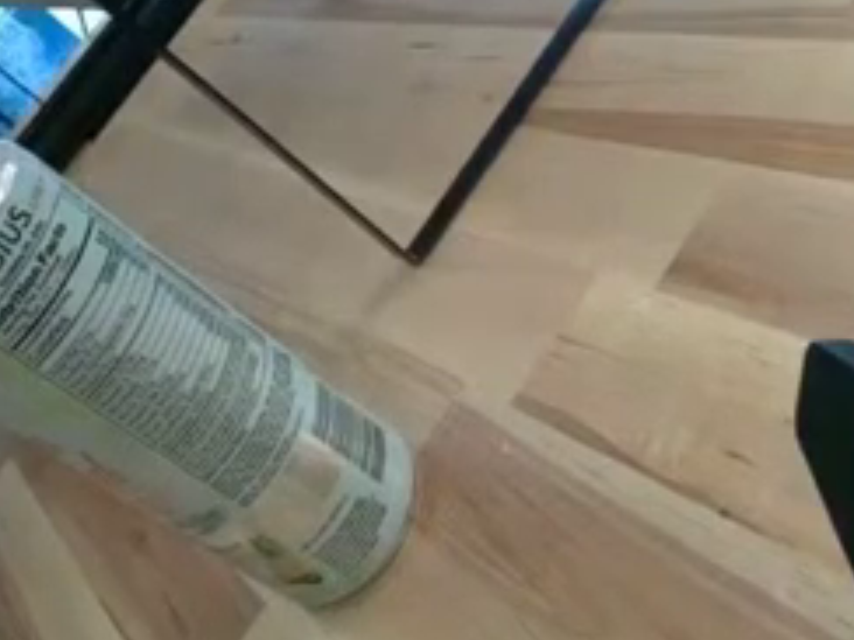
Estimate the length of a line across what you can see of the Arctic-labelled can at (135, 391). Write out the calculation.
True size ≈ 5.2 cm
Endpoints: (87, 464), (206, 287)
Size in the image = √((206 − 87)² + (464 − 287)²) = 213 px
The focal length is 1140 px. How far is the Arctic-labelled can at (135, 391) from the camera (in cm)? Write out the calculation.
Distance = focal length × true size / size in the image = 1140 × 5.2 / 213 = 27.8 cm
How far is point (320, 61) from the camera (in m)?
0.562
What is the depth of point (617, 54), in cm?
38.8
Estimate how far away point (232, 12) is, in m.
0.711
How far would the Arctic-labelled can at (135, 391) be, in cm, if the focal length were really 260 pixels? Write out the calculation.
Distance = focal length × true size / size in the image = 260 × 5.2 / 213 = 6.3 cm
